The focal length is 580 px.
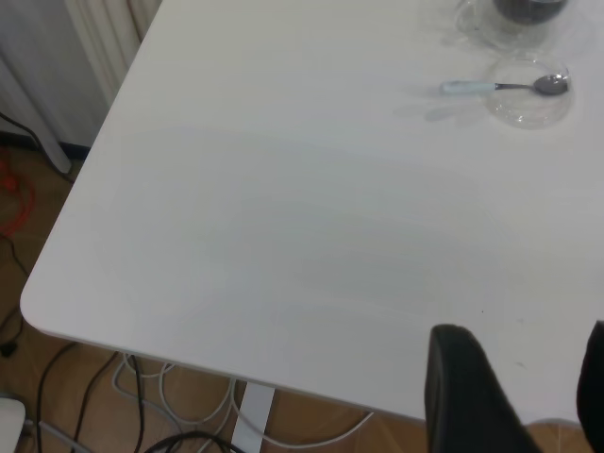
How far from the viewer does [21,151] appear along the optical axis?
1.638 metres

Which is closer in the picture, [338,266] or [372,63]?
[338,266]

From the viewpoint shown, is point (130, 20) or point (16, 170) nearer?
point (130, 20)

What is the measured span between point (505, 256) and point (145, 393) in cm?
107.1

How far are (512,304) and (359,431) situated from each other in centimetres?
88.6

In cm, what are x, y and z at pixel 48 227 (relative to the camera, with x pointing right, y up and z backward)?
(-68.4, 1.4, -153.4)

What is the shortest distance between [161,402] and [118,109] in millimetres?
930

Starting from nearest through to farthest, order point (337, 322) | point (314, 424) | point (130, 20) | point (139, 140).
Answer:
1. point (337, 322)
2. point (139, 140)
3. point (130, 20)
4. point (314, 424)

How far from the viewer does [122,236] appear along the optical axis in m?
0.524

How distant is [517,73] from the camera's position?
0.587 m

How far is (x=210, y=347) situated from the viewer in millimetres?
478

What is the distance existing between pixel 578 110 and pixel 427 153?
15.5cm

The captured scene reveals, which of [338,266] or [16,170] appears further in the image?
[16,170]

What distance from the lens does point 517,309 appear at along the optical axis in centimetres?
48.5

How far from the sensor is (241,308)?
492 mm

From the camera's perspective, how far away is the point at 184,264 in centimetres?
51.0

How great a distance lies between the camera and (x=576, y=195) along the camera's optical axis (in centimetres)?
52.7

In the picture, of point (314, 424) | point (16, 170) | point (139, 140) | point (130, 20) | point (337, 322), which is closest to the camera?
point (337, 322)

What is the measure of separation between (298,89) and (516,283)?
28.2 cm

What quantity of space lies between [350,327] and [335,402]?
6.2cm

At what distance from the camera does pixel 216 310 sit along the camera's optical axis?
0.492 m

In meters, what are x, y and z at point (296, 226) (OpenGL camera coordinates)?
(-0.011, 0.007, -0.523)

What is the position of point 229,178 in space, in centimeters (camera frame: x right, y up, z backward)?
(-7.5, 5.2, -54.6)
